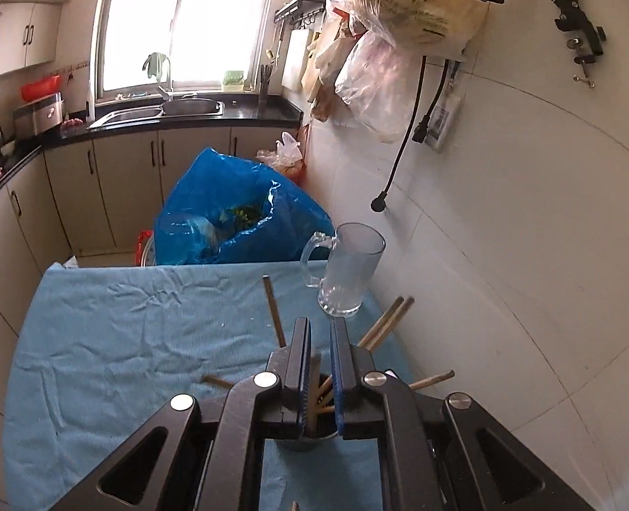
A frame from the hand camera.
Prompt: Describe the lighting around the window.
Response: The window is overexposed, with bright daylight washing out the view outside.

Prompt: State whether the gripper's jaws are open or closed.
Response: The gripper's jaws are slightly open, with a narrow gap between them.

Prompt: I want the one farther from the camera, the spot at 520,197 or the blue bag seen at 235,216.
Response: The blue bag seen at 235,216

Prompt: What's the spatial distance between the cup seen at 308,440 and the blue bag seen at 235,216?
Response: ~0.649 metres

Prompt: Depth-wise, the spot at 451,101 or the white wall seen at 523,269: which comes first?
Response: The white wall seen at 523,269

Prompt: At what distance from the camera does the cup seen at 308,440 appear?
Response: ~0.228 metres

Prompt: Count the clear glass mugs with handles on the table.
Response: one

